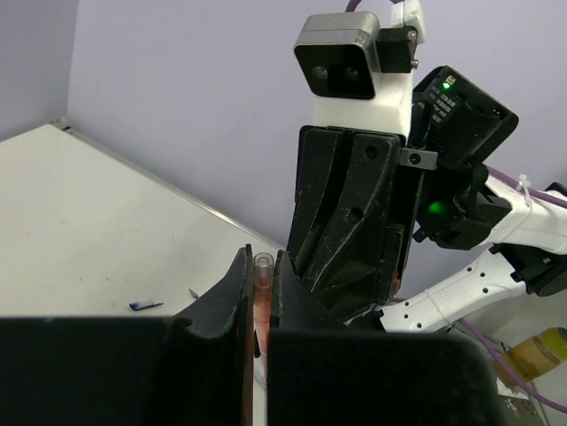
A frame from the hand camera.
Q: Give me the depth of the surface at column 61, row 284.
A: About 511 mm.
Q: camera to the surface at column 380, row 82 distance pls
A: Estimated at 194 mm.
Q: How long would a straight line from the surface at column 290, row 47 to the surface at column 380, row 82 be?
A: roughly 498 mm
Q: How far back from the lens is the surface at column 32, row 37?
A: The surface at column 32, row 37 sits about 620 mm away.
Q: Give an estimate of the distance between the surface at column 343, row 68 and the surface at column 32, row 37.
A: That's roughly 683 mm.
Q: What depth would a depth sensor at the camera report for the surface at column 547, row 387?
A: Depth: 856 mm.
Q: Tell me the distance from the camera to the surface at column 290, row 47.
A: Depth: 636 mm.
